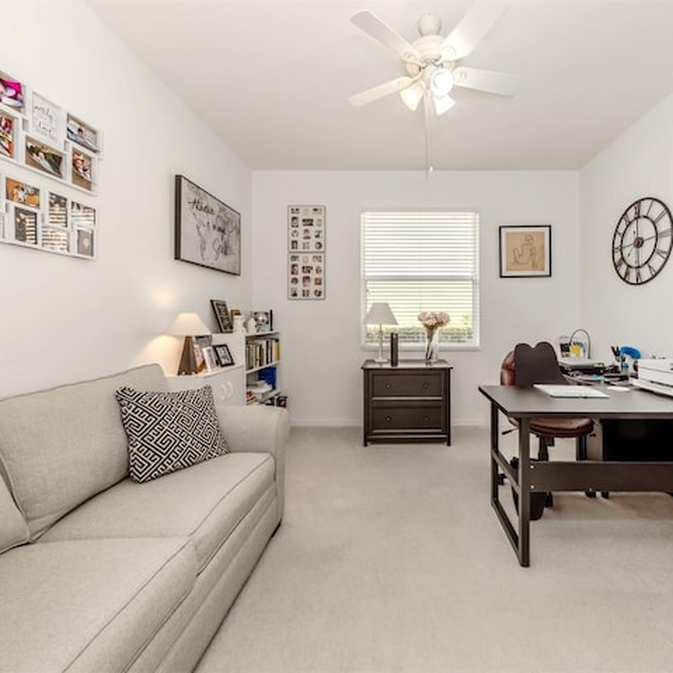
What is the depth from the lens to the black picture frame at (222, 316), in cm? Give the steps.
Edge pixels: (217, 299), (227, 333)
Real size across the view ≈ 29.9 cm
Size in the image = √((227 - 217)² + (333 - 299)²) = 35 px
Focal length ≈ 420 px
Depth = focal length · real size / size in the image = 420 · 29.9 / 35 = 358.8 cm
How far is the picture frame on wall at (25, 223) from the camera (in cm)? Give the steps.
Edge pixels: (23, 206), (23, 245)
Real size across the view ≈ 16.3 cm
Size in the image = 245 - 206 = 39 px
Depth = focal length · real size / size in the image = 420 · 16.3 / 39 = 175.5 cm
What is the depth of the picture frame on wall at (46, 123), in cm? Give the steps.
Edge pixels: (32, 91), (61, 148)
Real size across the view ≈ 28.0 cm
Size in the image = √((61 - 32)² + (148 - 91)²) = 64 px
Depth = focal length · real size / size in the image = 420 · 28.0 / 64 = 183.8 cm
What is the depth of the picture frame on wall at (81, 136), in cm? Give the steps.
Edge pixels: (68, 113), (99, 152)
Real size across the view ≈ 24.8 cm
Size in the image = √((99 - 68)² + (152 - 113)²) = 50 px
Depth = focal length · real size / size in the image = 420 · 24.8 / 50 = 208.3 cm
